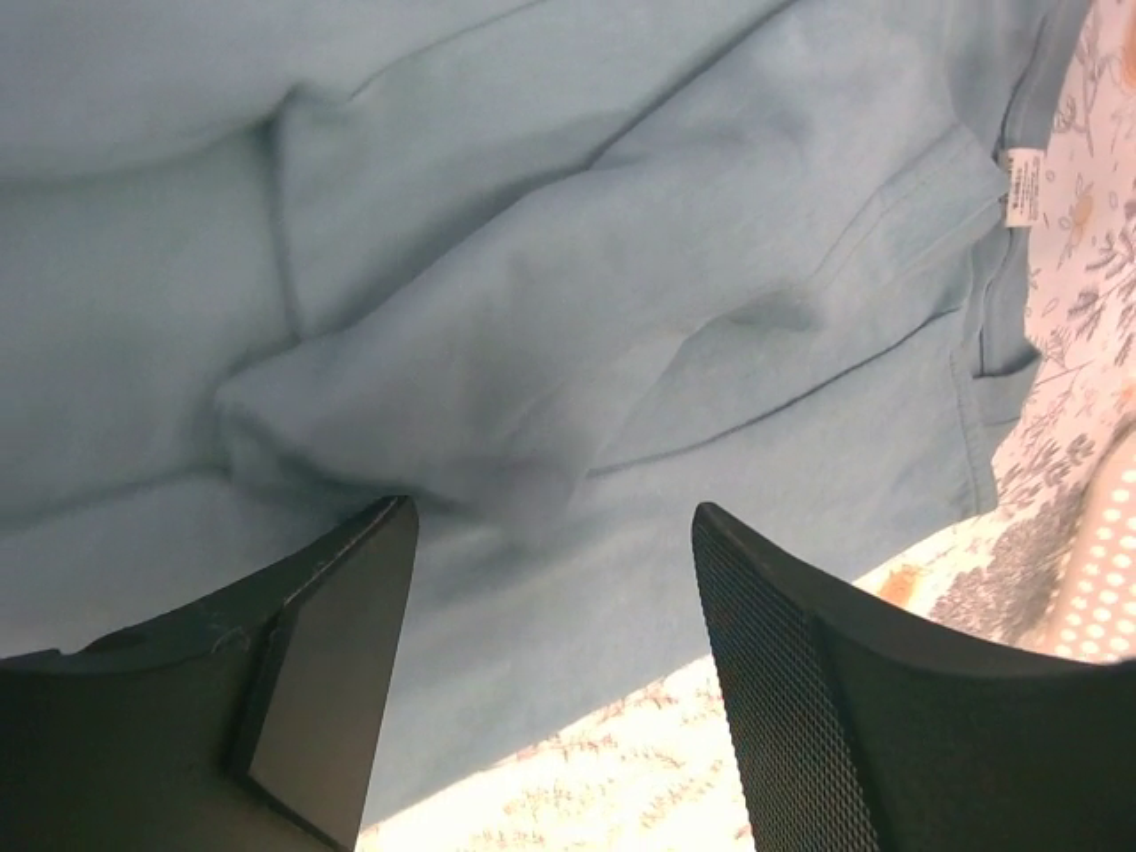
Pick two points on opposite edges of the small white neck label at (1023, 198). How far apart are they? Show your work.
Physical size ≈ 2.9 cm
Edges: (1023, 148), (1023, 226)
Size in pixels = 226 − 148 = 78 px
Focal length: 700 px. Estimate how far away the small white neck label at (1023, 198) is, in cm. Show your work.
Distance = focal length × physical size ÷ size in pixels = 700 × 2.9 ÷ 78 = 26.0 cm
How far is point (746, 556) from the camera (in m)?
0.108
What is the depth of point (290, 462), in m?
0.128
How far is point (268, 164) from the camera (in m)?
0.125
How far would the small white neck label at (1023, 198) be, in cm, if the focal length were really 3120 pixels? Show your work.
Distance = focal length × physical size ÷ size in pixels = 3120 × 2.9 ÷ 78 = 116.0 cm
